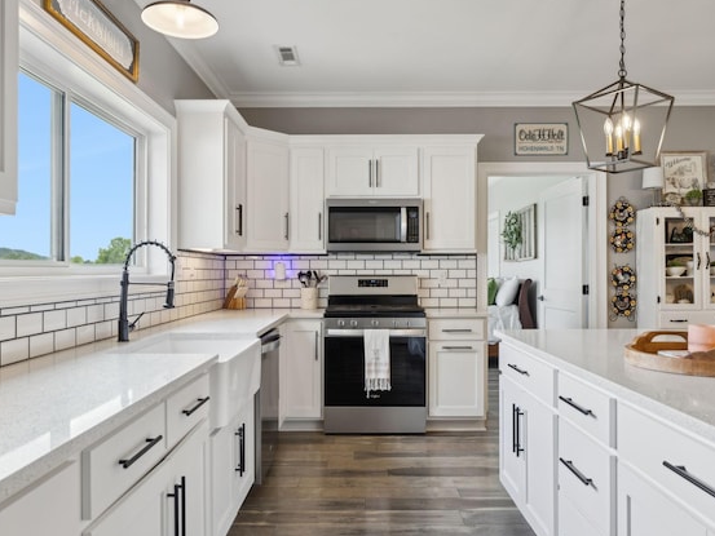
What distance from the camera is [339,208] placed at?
3711mm

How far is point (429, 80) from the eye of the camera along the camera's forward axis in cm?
369

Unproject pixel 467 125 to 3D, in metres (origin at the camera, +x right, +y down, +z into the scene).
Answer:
(0.93, -1.21, 4.04)

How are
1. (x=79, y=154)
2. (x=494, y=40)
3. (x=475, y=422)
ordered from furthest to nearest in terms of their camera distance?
(x=475, y=422) > (x=494, y=40) > (x=79, y=154)

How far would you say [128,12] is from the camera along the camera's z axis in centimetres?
238

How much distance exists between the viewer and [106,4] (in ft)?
7.16

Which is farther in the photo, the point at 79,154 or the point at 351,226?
the point at 351,226

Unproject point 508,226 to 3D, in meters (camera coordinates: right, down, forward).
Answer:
(2.21, -0.61, 6.96)

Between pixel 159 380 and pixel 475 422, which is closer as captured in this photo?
pixel 159 380

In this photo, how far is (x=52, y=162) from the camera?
2.01m

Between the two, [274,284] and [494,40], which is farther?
[274,284]

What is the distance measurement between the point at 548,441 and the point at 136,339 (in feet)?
6.01

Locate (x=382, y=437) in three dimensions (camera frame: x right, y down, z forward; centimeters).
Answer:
(18, 121, 341)

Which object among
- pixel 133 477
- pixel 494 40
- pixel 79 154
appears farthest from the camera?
pixel 494 40

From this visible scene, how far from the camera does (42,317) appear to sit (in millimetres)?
1744

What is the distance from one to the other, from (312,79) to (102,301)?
2.35 meters

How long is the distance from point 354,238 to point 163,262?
4.73ft

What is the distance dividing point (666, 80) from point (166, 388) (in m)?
4.18

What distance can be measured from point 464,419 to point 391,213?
5.43ft

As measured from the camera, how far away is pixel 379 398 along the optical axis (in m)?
3.45

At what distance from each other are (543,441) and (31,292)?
2.00 meters

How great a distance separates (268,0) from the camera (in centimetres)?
260

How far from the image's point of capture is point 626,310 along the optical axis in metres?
3.94
